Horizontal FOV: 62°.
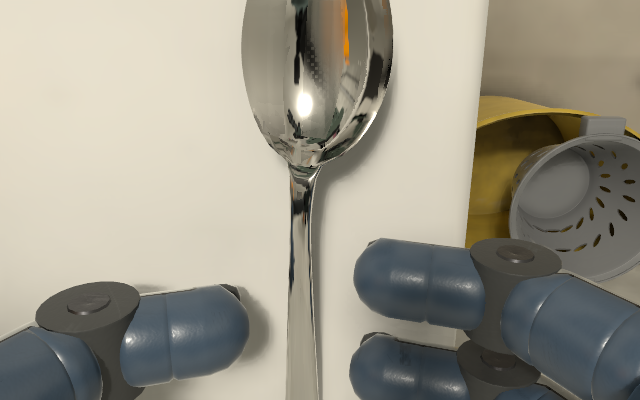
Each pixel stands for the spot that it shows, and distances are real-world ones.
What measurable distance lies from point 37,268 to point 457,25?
0.347 ft

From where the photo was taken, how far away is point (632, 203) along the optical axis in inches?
30.27

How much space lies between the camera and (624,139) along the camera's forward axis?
0.687 meters

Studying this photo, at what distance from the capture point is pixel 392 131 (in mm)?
110

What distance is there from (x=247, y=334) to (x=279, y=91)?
0.161 ft

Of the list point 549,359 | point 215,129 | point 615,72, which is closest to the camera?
point 549,359

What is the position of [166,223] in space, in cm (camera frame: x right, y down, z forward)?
(-3.4, 0.5, 11.7)

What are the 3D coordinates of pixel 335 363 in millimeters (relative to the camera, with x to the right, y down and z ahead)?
(4, 40, 130)

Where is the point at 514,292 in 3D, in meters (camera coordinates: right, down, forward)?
(0.033, 0.016, 0.089)

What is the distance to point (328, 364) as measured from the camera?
0.427 ft

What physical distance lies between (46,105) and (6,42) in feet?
0.045

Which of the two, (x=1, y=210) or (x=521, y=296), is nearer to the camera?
(x=521, y=296)

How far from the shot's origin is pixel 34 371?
0.084m

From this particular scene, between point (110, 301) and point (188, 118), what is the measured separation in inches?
1.55

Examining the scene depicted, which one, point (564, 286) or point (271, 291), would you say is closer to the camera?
point (564, 286)

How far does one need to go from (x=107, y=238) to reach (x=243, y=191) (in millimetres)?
33

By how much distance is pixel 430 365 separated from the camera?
105 mm

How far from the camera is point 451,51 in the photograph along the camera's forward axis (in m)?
0.105

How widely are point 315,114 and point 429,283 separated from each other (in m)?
0.039

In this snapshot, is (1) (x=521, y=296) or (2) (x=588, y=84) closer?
(1) (x=521, y=296)

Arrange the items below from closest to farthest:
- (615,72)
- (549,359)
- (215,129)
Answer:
1. (549,359)
2. (215,129)
3. (615,72)

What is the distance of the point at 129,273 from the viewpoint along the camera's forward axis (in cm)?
12.2

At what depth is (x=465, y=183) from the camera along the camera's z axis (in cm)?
11.5
